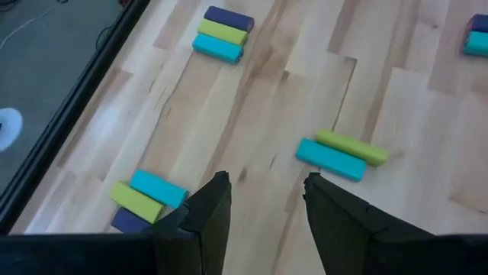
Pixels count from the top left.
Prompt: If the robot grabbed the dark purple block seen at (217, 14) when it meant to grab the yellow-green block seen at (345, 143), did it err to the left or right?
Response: left

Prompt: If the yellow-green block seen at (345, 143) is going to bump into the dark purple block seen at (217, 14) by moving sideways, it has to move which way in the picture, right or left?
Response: left

